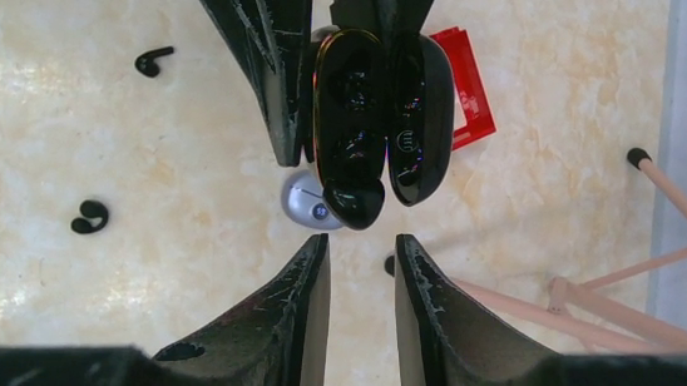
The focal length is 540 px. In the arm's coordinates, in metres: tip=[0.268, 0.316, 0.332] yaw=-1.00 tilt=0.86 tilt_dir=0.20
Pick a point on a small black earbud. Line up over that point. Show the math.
Small black earbud: pixel (94, 211)
Going straight down, the gripper lands at: (216, 164)
Error right in the image ≈ -0.090 m
Error up in the image ≈ -0.033 m
Image right, in the arm's axes = (cos(yaw), sin(yaw)) = (cos(-1.00), sin(-1.00)) = (0.540, -0.841)
Image up, in the arm's axes = (-sin(yaw), cos(yaw)) = (0.841, 0.540)
Move = error right × image right + error up × image up = -0.090 × (0.540, -0.841) + (-0.033) × (0.841, 0.540) = (-0.076, 0.058) m
Target = tip + move = (0.268, 0.316) + (-0.076, 0.058) = (0.192, 0.374) m
Length of the move = √((-0.076)² + 0.058²) = 0.096 m
Already lined up (within 0.02 m)? 0.096 ≥ 0.02, so no
